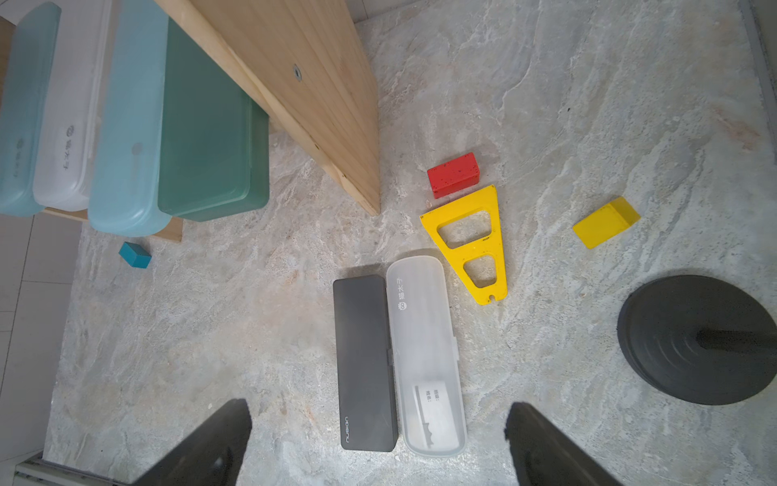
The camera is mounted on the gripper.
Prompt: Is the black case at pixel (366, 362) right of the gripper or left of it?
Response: For the black case, it's left.

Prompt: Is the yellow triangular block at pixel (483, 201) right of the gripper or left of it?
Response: For the yellow triangular block at pixel (483, 201), it's right.

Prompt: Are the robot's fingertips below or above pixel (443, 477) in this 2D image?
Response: In the 2D image, the robot's fingertips are above pixel (443, 477).

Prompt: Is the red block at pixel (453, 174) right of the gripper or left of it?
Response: For the red block at pixel (453, 174), it's right.

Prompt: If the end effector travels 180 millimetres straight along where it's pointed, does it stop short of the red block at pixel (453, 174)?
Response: yep

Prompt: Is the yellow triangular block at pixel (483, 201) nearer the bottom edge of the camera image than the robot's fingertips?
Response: Nope.

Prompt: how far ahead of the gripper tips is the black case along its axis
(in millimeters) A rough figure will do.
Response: Roughly 190 millimetres.

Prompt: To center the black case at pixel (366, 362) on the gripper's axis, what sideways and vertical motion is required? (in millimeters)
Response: The sideways and vertical offset from the gripper's axis to the black case at pixel (366, 362) is 15 millimetres to the left and 175 millimetres down.

